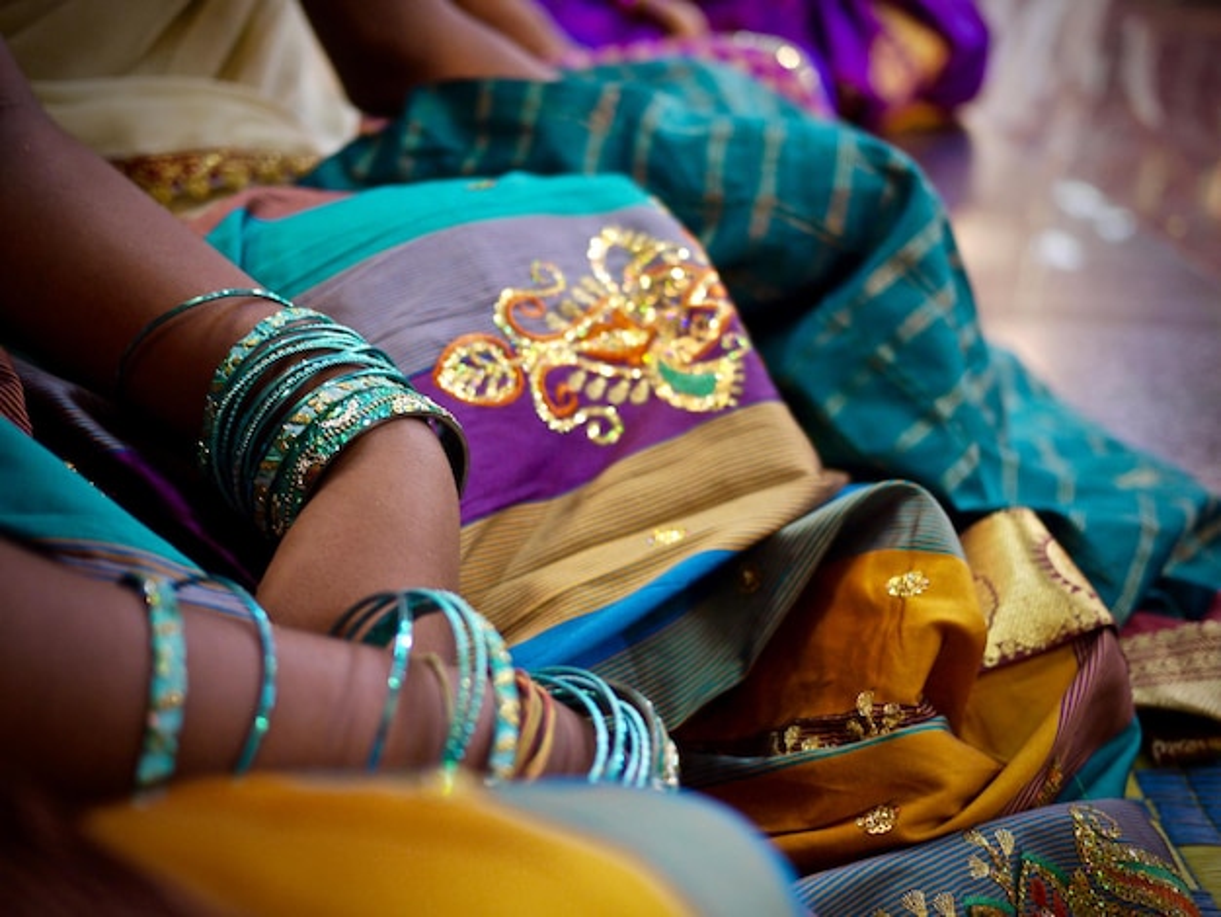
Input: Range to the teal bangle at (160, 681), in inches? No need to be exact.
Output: 21
